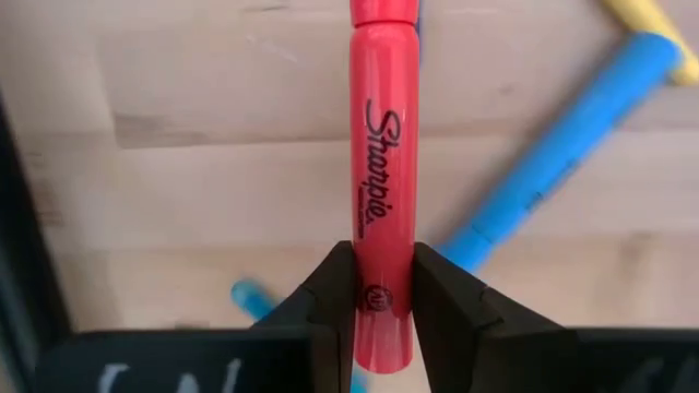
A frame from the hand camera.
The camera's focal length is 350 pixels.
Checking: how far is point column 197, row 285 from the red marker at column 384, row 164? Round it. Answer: That's roughly 5 in.
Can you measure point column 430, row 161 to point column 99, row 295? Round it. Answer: About 7 in apart.
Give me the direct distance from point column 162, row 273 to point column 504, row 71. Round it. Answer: That's roughly 7 in.
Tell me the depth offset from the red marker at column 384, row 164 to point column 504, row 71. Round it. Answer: About 2 in further away.
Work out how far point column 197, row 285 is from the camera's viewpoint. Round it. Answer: Roughly 7 in from the viewpoint.
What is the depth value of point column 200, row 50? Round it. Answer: That's 5 in.
